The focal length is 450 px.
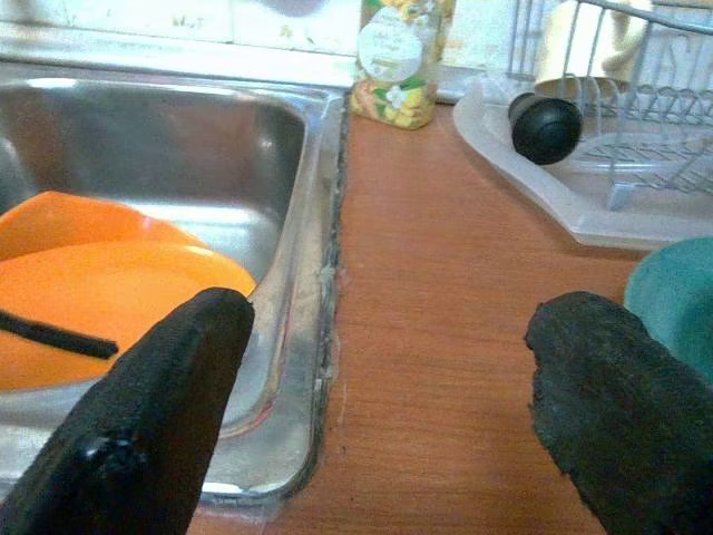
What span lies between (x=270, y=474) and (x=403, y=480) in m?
0.04

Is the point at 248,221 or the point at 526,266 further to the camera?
the point at 248,221

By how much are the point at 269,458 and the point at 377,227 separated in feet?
0.52

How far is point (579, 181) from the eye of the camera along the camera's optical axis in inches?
11.99

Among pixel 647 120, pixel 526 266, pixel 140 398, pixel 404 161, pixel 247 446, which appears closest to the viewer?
pixel 140 398

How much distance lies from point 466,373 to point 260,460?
0.09m

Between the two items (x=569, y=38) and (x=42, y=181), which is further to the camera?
(x=42, y=181)

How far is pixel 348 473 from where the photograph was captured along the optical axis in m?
0.14

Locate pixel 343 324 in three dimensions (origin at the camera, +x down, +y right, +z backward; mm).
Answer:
(27, -6, -199)

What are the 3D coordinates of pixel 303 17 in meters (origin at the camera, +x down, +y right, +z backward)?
(-0.268, -0.058, -0.486)

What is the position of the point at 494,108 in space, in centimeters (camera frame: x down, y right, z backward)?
(-14.2, 12.6, -41.1)

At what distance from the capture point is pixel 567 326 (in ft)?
0.28

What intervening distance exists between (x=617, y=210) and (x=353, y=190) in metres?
0.17

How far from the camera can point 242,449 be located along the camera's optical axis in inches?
5.55

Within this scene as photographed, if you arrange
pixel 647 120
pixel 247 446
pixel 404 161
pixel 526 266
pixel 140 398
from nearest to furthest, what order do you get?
pixel 140 398
pixel 247 446
pixel 526 266
pixel 404 161
pixel 647 120

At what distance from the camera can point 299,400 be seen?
15.9 centimetres

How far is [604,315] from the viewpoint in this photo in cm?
8.4

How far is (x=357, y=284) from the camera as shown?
0.22m

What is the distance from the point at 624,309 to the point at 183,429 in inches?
3.28

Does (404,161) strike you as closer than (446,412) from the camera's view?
No

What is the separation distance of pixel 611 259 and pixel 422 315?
12.8cm

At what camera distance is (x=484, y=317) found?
0.21 metres

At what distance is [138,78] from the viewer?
0.46 m
